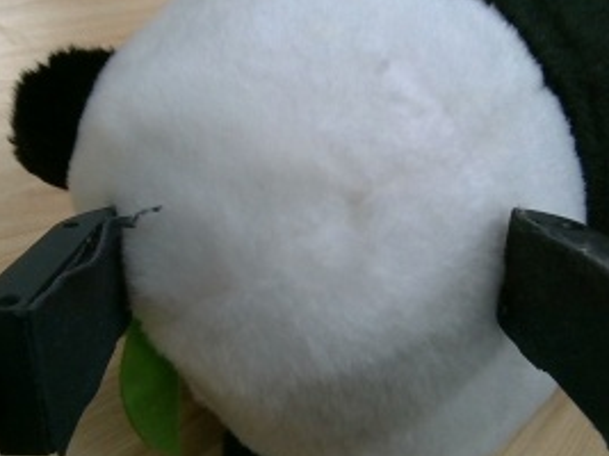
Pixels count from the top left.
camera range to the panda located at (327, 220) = 9.4 centimeters.
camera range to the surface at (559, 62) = 12.3 centimeters.
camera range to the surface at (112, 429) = 13.7 centimeters.
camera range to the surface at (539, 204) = 11.1 centimeters.
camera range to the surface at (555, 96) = 12.2 centimeters.
